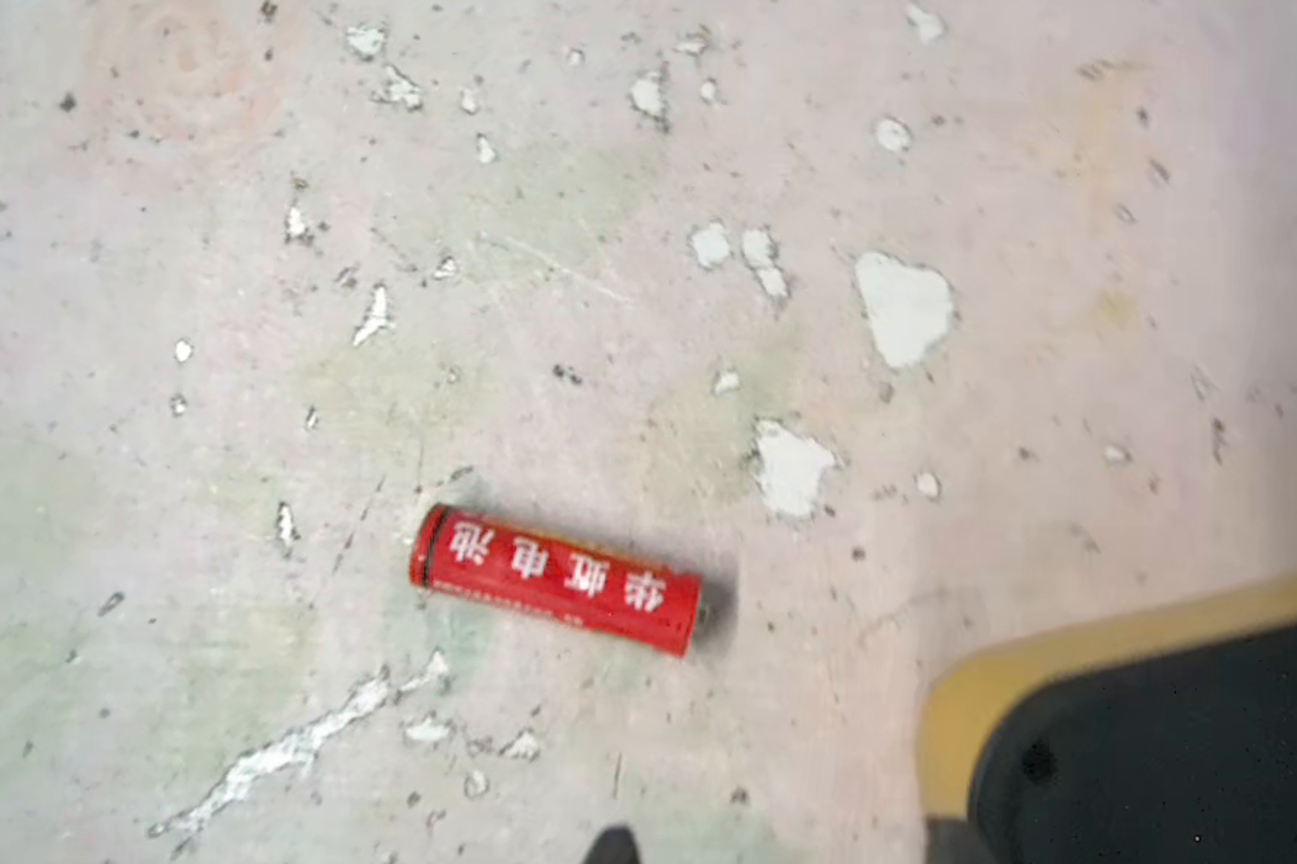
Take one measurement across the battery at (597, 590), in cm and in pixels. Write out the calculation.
Physical size ≈ 4.9 cm
Edges: (416, 540), (699, 618)
Size in the image = √((699 − 416)² + (618 − 540)²) = 294 px
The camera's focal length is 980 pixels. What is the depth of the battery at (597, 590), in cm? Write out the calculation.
Distance = focal length × physical size ÷ size in the image = 980 × 4.9 ÷ 294 = 16.3 cm
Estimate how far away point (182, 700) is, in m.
0.168
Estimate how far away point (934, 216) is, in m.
0.193
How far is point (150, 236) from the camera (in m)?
0.182
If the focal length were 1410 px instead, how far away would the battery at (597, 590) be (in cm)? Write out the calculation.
Distance = focal length × physical size ÷ size in the image = 1410 × 4.9 ÷ 294 = 23.5 cm
